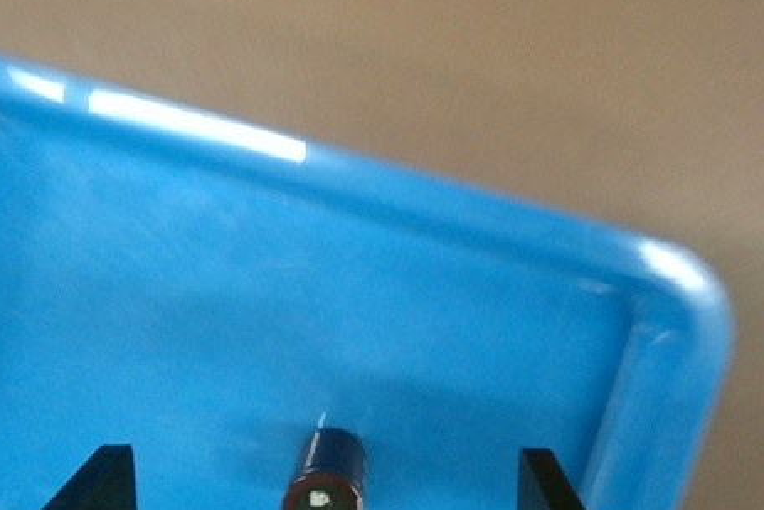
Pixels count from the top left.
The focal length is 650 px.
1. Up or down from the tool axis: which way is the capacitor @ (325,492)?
down
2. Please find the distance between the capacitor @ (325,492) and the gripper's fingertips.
about 71 millimeters
